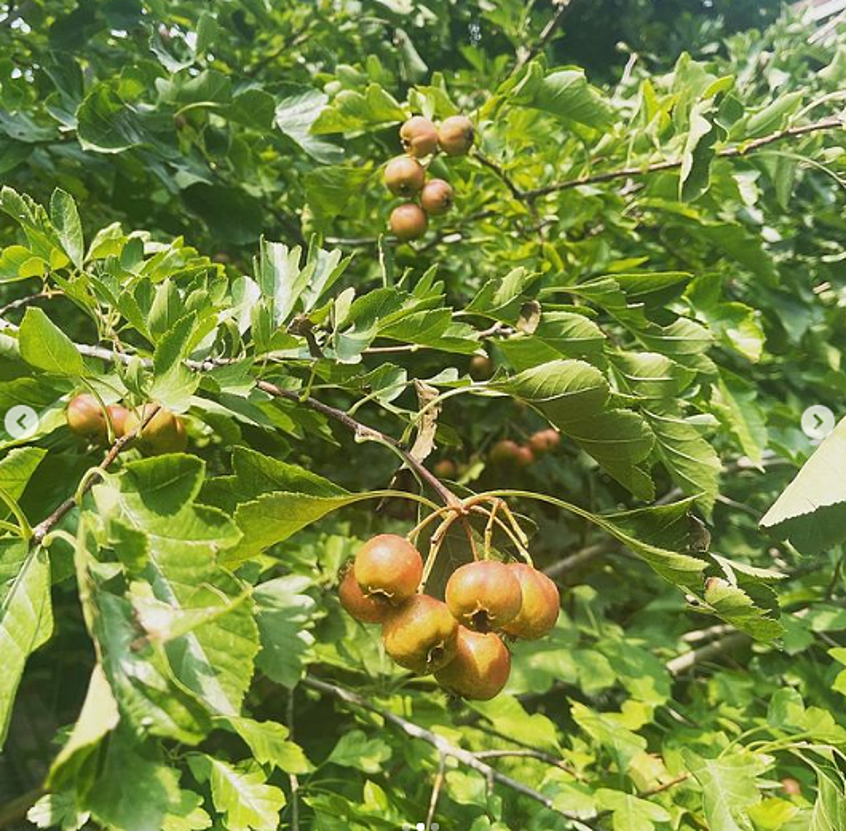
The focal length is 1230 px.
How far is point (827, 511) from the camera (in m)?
0.364
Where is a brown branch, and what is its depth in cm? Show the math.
Location: (674, 165)
Endpoints: (524, 196), (843, 123)
Size in pixels = √((843 - 524)² + (196 - 123)²) = 327 px
Real size ≈ 12.8 cm
Depth = focal length · real size / size in pixels = 1230 · 12.8 / 327 = 48.1 cm
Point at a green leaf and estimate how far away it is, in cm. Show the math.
Location: (564, 96)
Endpoints: (522, 80), (613, 115)
Size in pixels = √((613 - 522)² + (115 - 80)²) = 97 px
Real size ≈ 4.0 cm
Depth = focal length · real size / size in pixels = 1230 · 4.0 / 97 = 50.7 cm
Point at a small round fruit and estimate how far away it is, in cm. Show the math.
Location: (484, 595)
Endpoints: (447, 589), (522, 602)
Size in pixels = √((522 - 447)² + (602 - 589)²) = 76 px
Real size ≈ 2.0 cm
Depth = focal length · real size / size in pixels = 1230 · 2.0 / 76 = 32.4 cm
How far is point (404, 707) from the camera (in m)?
0.535
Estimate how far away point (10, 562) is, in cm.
30.3
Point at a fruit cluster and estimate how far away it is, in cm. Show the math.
Location: (450, 619)
Endpoints: (340, 584), (543, 635)
Size in pixels = √((543 - 340)² + (635 - 584)²) = 209 px
Real size ≈ 5.7 cm
Depth = focal length · real size / size in pixels = 1230 · 5.7 / 209 = 33.5 cm
